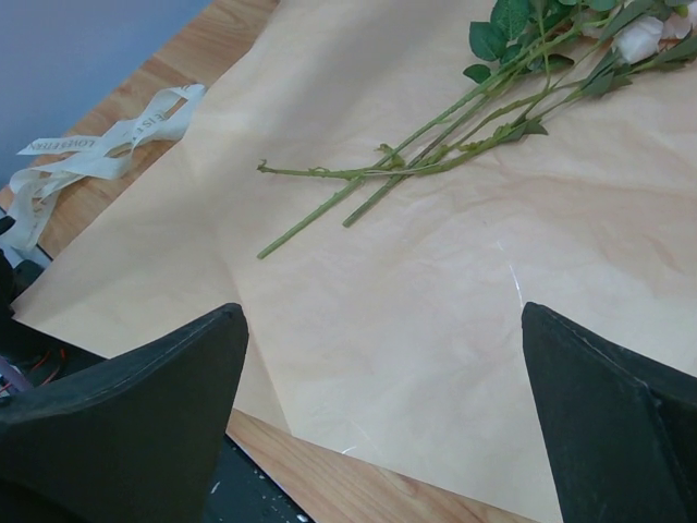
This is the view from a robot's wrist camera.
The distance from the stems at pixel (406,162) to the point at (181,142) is 262 millimetres.
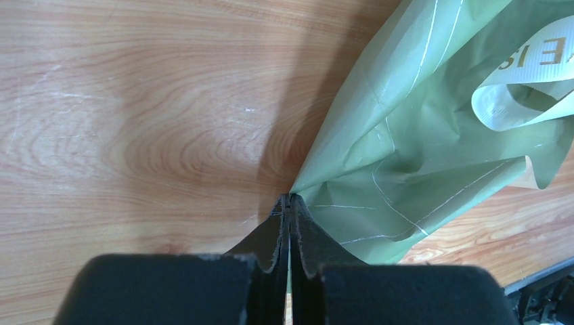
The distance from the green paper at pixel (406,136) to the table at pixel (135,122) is 152 millimetres.
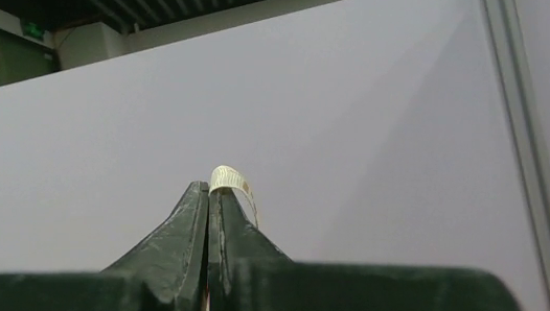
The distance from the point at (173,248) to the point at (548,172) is 668 millimetres.
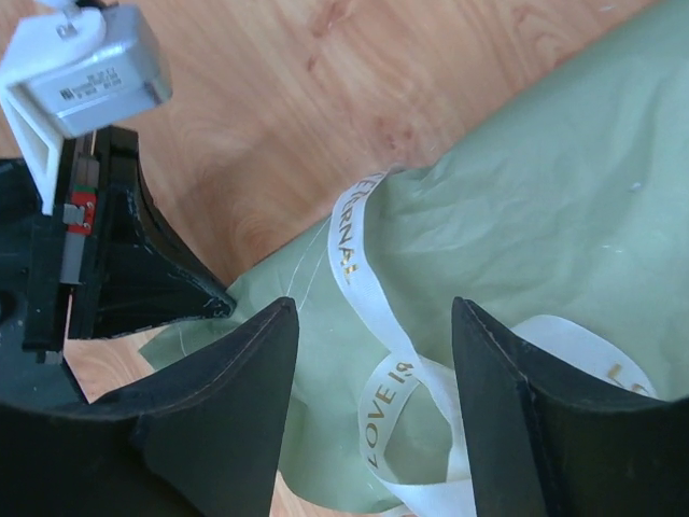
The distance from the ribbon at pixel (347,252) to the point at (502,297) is 72 millimetres.
